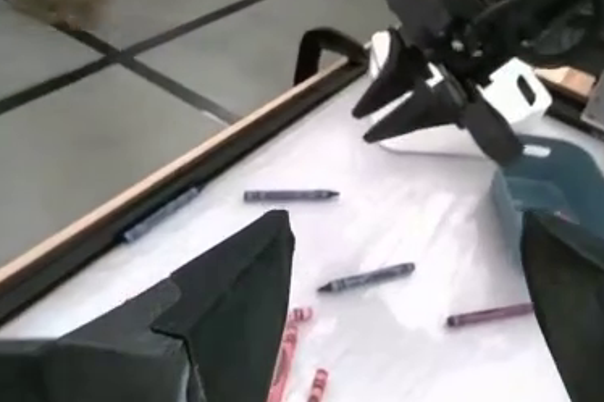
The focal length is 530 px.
Q1. Trimming the picture strip by strip from its bottom, does the pink-red crayon seen at (318,383) survive longer than the dark blue crayon seen at (402,270)?
[1] no
[2] yes
A1. [1] no

Q2. In standard image coordinates, where y grows downward, which of the pink-red crayon seen at (318,383) or the dark blue crayon seen at (402,270) has the larger y value?
[1] the pink-red crayon
[2] the dark blue crayon
A2. [1] the pink-red crayon

